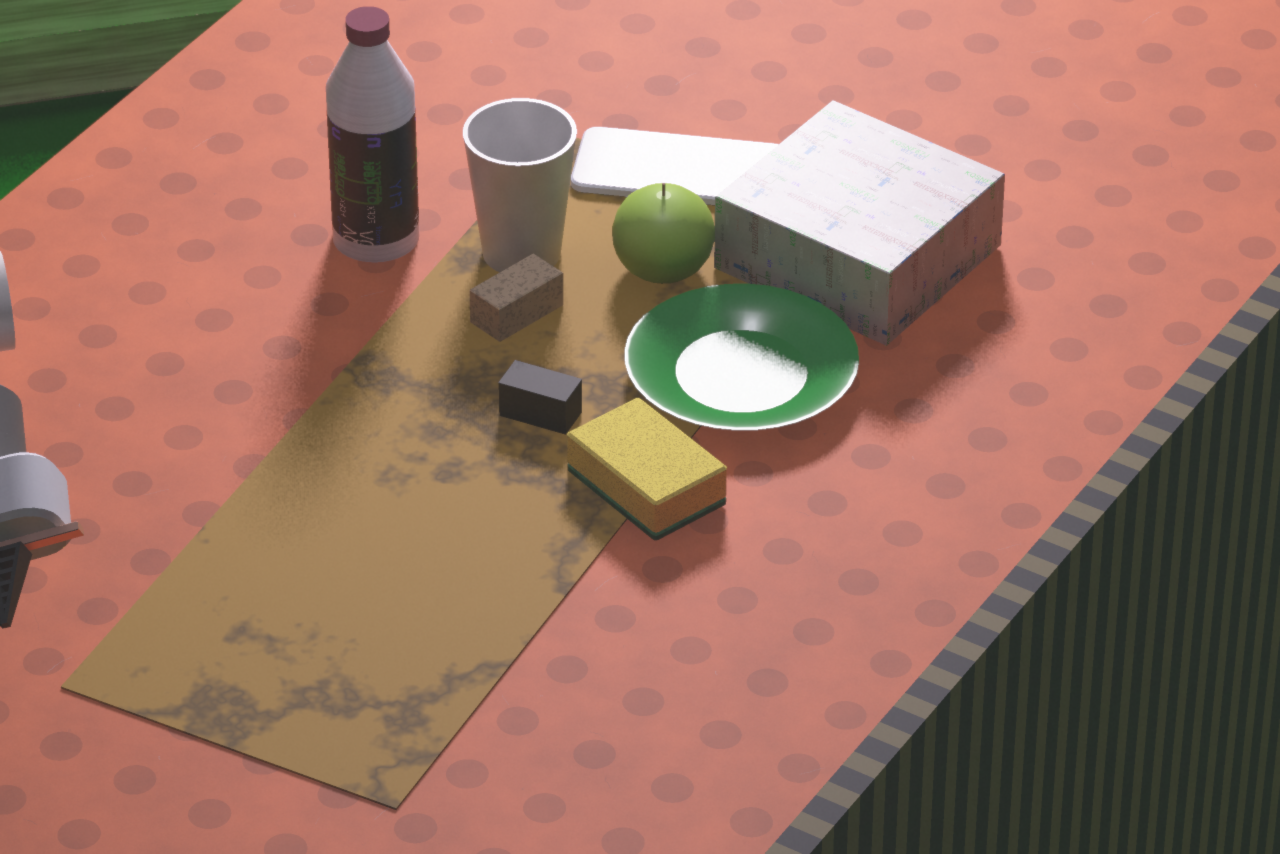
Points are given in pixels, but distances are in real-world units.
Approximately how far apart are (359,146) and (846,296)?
351mm

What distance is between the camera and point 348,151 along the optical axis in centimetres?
351.8

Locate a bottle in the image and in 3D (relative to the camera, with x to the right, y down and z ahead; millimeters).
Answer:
(372, 144), at (-184, -195, 3510)

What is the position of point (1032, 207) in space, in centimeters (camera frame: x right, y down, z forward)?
(28.0, -15.6, 362.5)

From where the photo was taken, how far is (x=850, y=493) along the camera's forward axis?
3.381m

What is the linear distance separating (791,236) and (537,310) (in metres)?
0.183

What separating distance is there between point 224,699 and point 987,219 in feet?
2.239

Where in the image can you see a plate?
[741, 356]

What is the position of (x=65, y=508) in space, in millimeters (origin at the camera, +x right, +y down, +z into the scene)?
(-338, 48, 2993)

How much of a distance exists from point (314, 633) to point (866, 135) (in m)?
0.589

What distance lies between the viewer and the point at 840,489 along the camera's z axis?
338.4 centimetres

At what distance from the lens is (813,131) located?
11.760 feet

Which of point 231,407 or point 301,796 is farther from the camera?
point 231,407

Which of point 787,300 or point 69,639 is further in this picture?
point 787,300

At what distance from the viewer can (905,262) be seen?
3.472 metres

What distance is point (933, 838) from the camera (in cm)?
280.9

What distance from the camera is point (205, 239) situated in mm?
3595

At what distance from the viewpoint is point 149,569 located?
3.321 m
